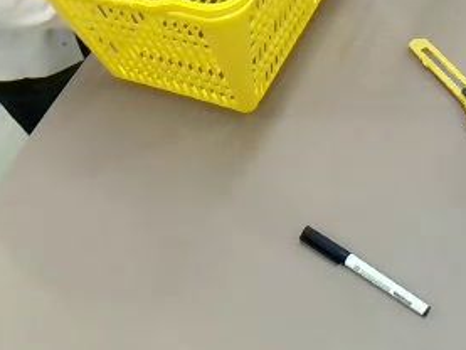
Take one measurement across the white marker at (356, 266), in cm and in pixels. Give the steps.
Physical span ≈ 13.4 cm
Opposite edges: (304, 231), (425, 313)
Span in the image = √((425 − 304)² + (313 − 231)²) = 146 px
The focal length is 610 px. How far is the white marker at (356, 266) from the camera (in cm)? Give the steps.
Depth = focal length × physical span / span in the image = 610 × 13.4 / 146 = 56.0 cm
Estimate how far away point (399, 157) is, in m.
0.59
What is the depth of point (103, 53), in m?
0.60
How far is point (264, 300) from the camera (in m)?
0.55
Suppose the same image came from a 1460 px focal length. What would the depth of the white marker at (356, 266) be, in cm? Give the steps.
Depth = focal length × physical span / span in the image = 1460 × 13.4 / 146 = 134.0 cm
